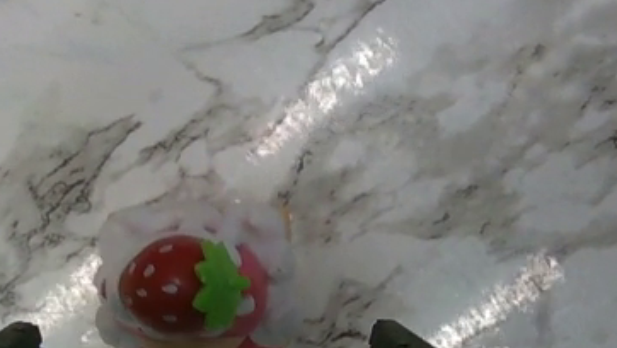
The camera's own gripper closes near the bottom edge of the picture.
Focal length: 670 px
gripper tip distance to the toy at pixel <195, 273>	2.6cm.
